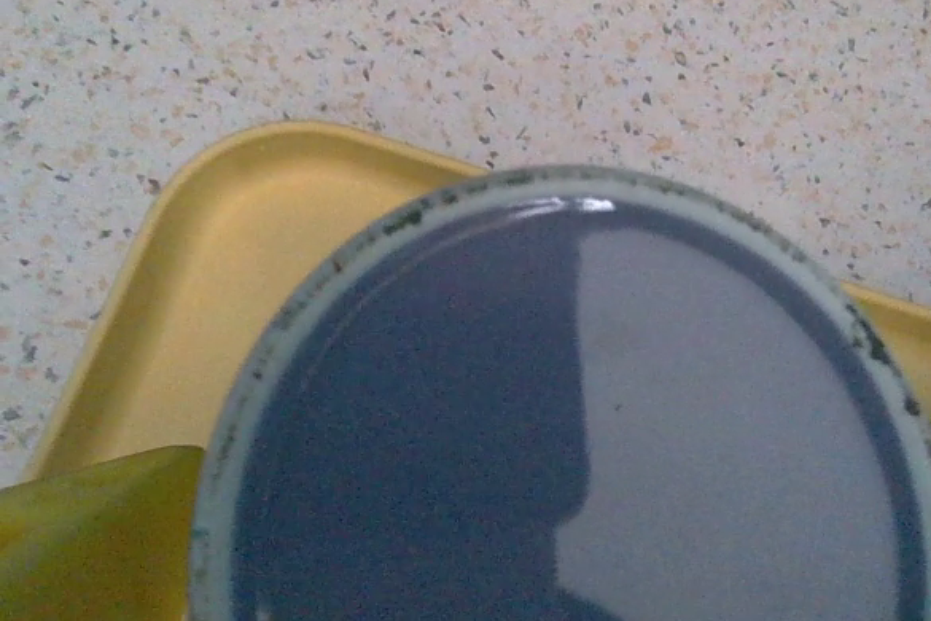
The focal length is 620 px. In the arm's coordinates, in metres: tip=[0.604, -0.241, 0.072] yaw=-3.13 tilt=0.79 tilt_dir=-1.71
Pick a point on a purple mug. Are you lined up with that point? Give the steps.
Purple mug: at (589, 419)
Going straight down, the gripper lands at: (517, 484)
Offset right in the picture ≈ 0.003 m
Offset up in the picture ≈ 0.008 m
Picture right, in the arm's axes = (cos(yaw), sin(yaw)) = (cos(-3.13), sin(-3.13)) = (-1.000, -0.012)
Picture up, in the arm's axes = (-sin(yaw), cos(yaw)) = (0.012, -1.000)
Move = offset right × picture right + offset up × picture up = 0.003 × (-1.000, -0.012) + 0.008 × (0.012, -1.000) = (-0.003, -0.008) m
Target = tip + move = (0.604, -0.241) + (-0.003, -0.008) = (0.601, -0.249) m
Length of the move = √((-0.003)² + (-0.008)²) = 0.009 m
Lined up (within 0.02 m)? 0.009 < 0.02, so yes
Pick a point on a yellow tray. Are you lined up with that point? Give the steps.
Yellow tray: at (241, 242)
Going straight down, the gripper lands at: (517, 484)
Offset right in the picture ≈ -0.059 m
Offset up in the picture ≈ 0.052 m
Picture right, in the arm's axes = (cos(yaw), sin(yaw)) = (cos(-3.13), sin(-3.13)) = (-1.000, -0.012)
Picture up, in the arm's axes = (-sin(yaw), cos(yaw)) = (0.012, -1.000)
Move = offset right × picture right + offset up × picture up = -0.059 × (-1.000, -0.012) + 0.052 × (0.012, -1.000) = (0.060, -0.051) m
Target = tip + move = (0.604, -0.241) + (0.060, -0.051) = (0.664, -0.292) m
Length of the move = √(0.060² + (-0.051)²) = 0.079 m
Lined up (within 0.02 m)? 0.079 ≥ 0.02, so no
